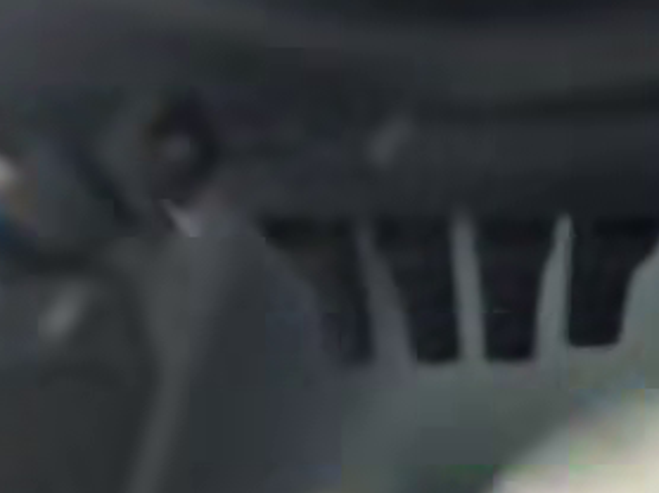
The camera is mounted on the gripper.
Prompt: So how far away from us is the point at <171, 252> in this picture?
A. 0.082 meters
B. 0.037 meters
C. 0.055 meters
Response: A.

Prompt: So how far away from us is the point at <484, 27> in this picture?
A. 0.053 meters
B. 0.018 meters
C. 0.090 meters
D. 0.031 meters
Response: A.

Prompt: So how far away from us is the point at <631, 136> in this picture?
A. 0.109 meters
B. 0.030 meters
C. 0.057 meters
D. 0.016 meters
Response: C.

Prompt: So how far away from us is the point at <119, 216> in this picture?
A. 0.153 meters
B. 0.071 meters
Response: B.

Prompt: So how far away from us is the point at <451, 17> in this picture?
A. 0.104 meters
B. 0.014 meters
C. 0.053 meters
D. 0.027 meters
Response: C.

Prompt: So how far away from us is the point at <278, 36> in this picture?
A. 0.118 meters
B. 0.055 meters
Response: B.

